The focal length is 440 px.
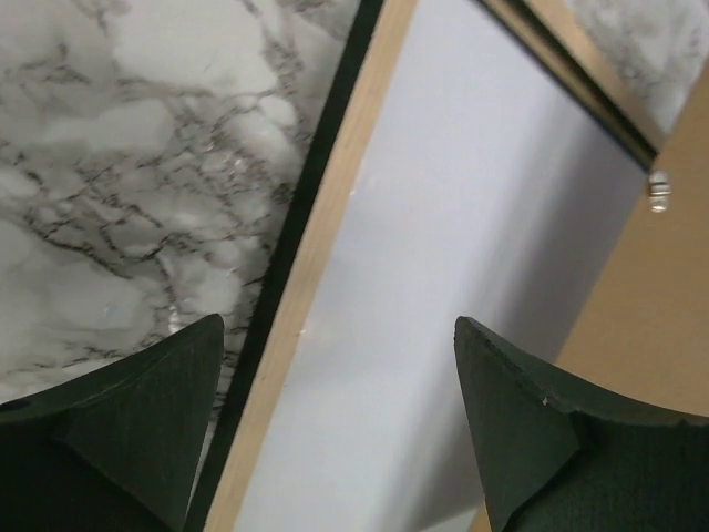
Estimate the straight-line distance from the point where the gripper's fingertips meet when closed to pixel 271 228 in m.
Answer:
0.067

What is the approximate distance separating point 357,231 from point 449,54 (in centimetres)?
10.3

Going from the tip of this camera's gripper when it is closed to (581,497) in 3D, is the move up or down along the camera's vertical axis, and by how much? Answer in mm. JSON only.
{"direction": "down", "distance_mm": 16}

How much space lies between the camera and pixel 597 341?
9.78 inches

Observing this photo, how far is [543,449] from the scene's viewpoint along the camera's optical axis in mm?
80

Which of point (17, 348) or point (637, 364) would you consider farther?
point (637, 364)

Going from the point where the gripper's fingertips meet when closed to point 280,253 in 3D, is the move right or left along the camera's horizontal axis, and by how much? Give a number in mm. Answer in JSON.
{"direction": "left", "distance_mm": 29}

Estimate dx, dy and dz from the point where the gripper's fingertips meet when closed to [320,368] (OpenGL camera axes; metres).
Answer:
(-0.013, -0.033, -0.084)

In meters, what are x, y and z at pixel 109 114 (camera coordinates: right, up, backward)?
(-0.086, 0.054, -0.149)

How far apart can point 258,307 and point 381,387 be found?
0.102 m

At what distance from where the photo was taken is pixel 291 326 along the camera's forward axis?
19.1 cm

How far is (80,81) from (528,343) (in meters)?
0.326

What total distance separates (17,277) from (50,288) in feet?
0.034

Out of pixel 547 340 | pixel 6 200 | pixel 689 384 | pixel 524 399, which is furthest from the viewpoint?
pixel 547 340

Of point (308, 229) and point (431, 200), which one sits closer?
point (308, 229)

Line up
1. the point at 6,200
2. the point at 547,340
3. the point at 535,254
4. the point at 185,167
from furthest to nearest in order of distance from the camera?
the point at 547,340, the point at 535,254, the point at 185,167, the point at 6,200

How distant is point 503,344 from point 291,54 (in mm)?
142

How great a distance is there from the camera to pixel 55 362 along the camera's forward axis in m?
0.161

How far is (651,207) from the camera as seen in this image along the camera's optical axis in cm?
24.0

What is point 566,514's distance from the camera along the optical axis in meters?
0.073

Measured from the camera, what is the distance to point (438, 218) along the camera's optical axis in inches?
9.85

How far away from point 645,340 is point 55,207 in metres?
0.280

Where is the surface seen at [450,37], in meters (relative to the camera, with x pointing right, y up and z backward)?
(0.047, 0.119, -0.220)

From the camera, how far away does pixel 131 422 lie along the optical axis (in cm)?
8.9

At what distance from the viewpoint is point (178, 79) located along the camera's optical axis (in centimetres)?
15.8

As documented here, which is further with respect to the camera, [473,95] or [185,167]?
[473,95]

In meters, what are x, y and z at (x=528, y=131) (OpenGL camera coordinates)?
(0.108, 0.089, -0.273)
